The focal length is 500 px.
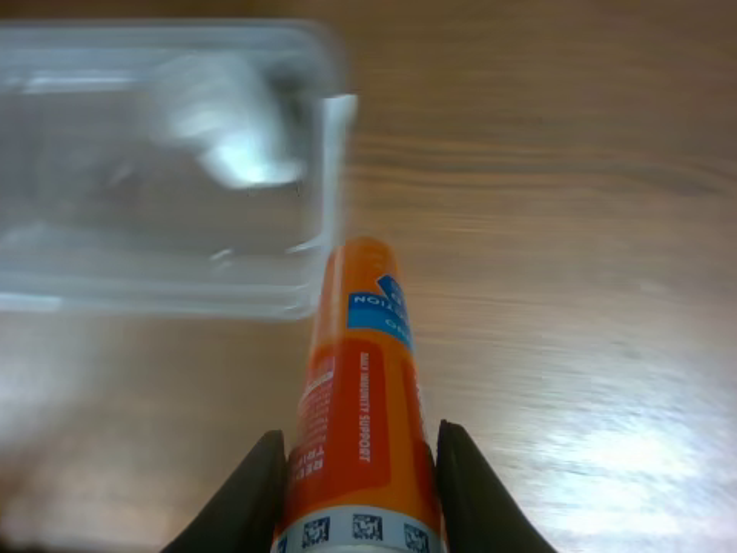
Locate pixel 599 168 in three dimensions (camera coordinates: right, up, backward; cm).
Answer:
(13.9, 6.5, -30.7)

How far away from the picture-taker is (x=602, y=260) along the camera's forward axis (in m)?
0.319

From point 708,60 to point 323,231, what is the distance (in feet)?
0.802

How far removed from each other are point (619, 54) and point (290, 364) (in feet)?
0.927

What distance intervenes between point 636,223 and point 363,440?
0.287 metres

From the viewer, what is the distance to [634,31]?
29.0 cm

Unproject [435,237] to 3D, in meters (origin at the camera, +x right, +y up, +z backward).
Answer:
(0.042, 0.025, -0.324)

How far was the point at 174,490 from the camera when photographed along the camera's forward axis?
0.384 meters

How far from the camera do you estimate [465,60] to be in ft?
0.983

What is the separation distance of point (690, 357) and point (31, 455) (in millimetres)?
493

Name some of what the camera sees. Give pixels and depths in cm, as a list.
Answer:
- orange tube (358,401): 9.5 cm

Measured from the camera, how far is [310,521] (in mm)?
73

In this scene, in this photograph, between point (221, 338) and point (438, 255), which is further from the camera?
point (221, 338)

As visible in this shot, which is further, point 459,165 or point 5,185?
point 5,185

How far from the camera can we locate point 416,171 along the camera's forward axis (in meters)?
0.316

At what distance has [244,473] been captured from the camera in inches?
2.89

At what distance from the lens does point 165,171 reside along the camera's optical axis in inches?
12.91
